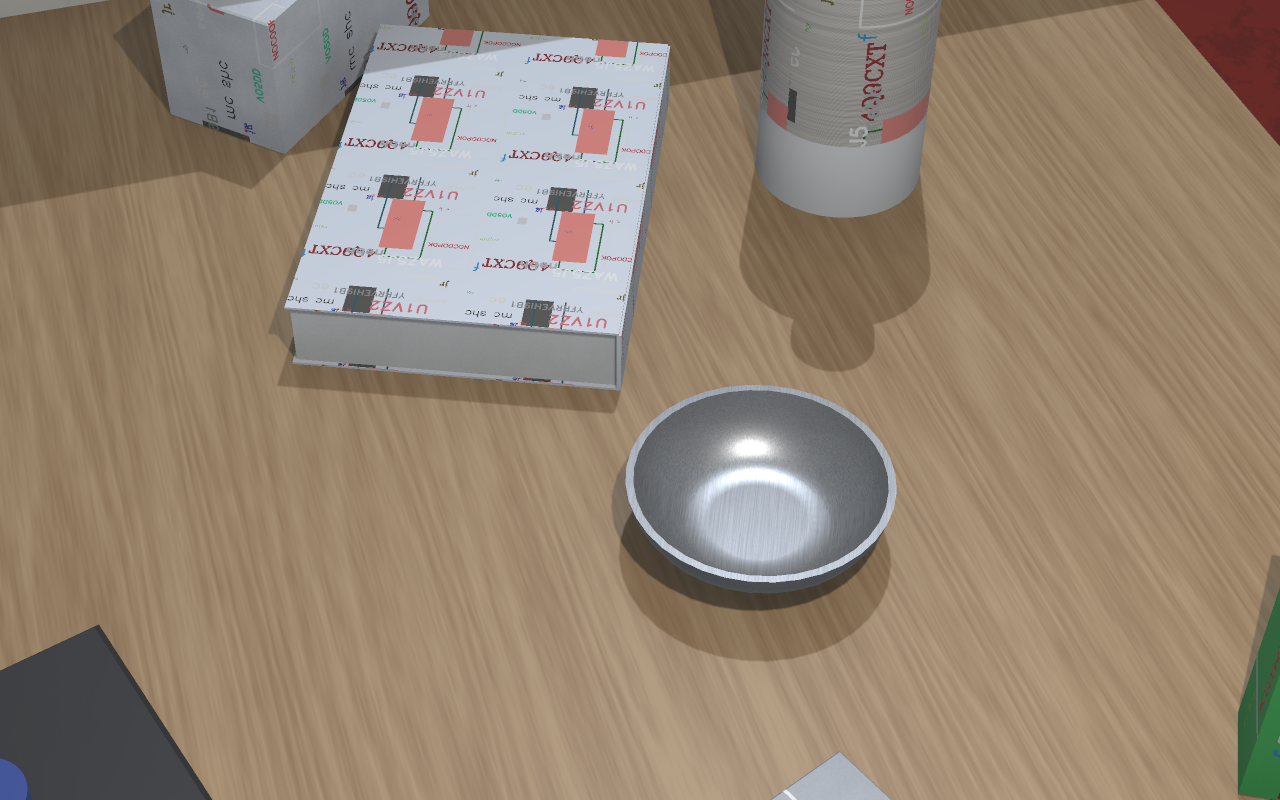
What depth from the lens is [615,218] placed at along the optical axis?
0.914 meters

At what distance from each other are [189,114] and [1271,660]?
0.561 meters

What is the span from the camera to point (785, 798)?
70.8cm

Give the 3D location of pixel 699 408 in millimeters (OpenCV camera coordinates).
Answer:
(23, 3, 842)

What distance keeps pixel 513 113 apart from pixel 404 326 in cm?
14.1

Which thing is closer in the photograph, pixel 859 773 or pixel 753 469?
pixel 859 773

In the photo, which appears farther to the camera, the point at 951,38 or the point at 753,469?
the point at 951,38

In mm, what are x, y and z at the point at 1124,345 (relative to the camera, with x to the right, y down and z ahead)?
(206, -23, 906)

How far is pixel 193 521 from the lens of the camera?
83.0cm

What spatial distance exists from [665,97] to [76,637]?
0.455 meters

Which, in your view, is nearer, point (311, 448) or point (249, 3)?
point (311, 448)

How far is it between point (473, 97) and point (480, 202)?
7.6cm

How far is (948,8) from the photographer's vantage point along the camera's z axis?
1084 mm

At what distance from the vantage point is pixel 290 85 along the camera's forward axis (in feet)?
3.206

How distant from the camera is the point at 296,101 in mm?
987

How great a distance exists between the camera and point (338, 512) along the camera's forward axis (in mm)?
834

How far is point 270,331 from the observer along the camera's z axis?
0.908 m
